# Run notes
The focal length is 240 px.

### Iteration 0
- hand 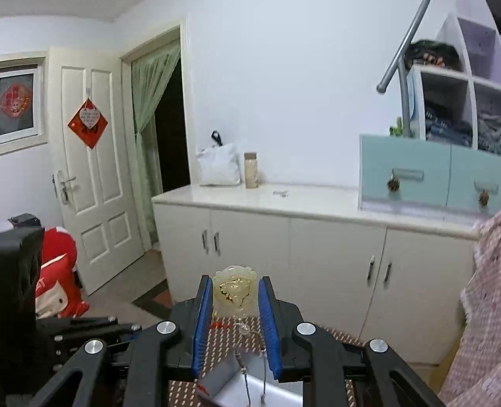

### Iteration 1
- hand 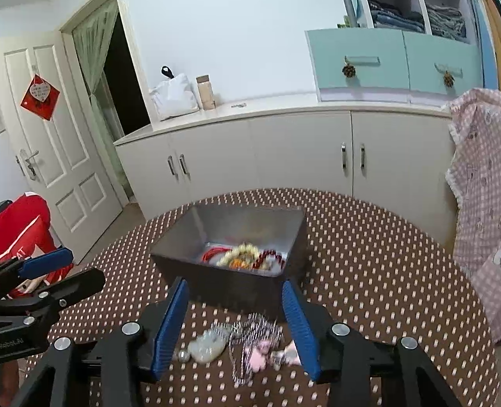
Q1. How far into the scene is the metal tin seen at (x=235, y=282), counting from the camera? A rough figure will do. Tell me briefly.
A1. 191 millimeters or so.

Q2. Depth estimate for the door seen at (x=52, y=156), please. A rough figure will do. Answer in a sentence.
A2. The camera is 1354 millimeters from the door seen at (x=52, y=156).

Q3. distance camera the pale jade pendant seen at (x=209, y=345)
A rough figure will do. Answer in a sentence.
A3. I'd estimate 185 millimeters.

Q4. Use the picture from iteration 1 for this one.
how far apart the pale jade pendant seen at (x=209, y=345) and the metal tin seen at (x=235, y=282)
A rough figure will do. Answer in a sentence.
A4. It's about 65 millimeters.

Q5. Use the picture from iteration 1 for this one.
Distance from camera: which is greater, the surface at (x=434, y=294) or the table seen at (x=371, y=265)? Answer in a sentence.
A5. The table seen at (x=371, y=265) is further.

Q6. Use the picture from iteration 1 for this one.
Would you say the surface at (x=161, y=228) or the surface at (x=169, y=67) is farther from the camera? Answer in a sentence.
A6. The surface at (x=169, y=67) is the farther one.

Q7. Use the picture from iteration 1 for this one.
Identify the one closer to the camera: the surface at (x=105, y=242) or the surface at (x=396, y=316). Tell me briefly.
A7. Going with the surface at (x=396, y=316).

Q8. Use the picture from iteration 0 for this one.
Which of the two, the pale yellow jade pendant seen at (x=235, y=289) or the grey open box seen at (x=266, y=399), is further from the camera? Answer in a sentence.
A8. The grey open box is further away.

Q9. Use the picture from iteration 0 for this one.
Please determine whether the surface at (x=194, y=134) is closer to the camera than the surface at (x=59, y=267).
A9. No

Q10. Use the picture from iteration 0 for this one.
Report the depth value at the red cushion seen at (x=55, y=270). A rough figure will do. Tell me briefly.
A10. Somewhere near 700 millimeters.

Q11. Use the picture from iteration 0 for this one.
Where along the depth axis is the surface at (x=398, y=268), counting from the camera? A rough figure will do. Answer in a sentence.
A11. Its depth is about 748 millimeters.

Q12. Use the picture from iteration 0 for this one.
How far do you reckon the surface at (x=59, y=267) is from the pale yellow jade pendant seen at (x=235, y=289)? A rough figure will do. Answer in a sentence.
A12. That's roughly 974 millimeters.

